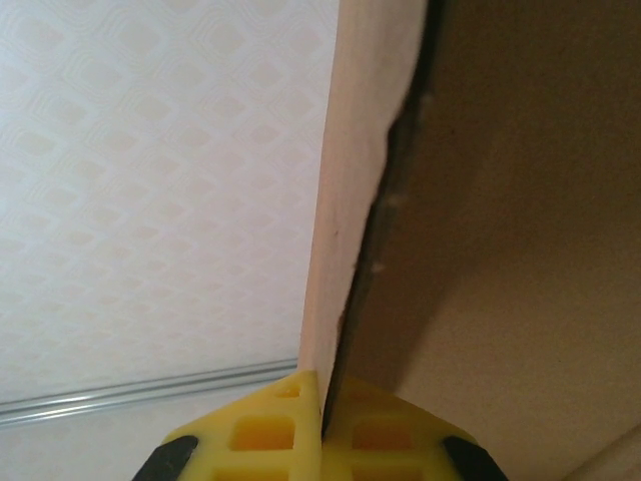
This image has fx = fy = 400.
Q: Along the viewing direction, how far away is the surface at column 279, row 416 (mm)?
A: 71 millimetres
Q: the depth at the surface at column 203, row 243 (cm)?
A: 51.4 centimetres
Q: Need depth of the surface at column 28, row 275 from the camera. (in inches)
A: 18.7 inches
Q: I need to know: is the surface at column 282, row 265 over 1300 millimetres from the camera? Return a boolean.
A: false
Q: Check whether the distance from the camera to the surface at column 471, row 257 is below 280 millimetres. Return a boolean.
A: true
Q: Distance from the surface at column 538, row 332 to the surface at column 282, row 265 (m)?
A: 0.463 metres
